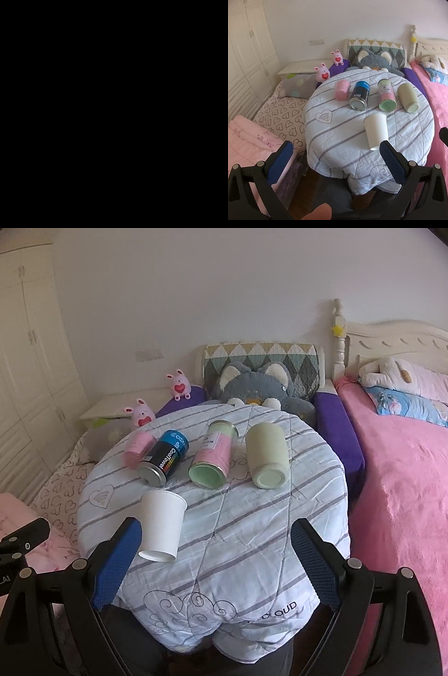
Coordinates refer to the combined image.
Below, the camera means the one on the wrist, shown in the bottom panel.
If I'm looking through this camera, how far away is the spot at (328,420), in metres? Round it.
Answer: 0.78
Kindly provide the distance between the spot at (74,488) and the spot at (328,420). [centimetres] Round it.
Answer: 143
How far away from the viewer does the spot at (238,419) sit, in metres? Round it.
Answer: 0.57
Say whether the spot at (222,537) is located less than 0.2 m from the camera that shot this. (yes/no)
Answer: No.
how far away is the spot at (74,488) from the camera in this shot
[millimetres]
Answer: 1069
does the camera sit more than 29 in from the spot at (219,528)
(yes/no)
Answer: No.
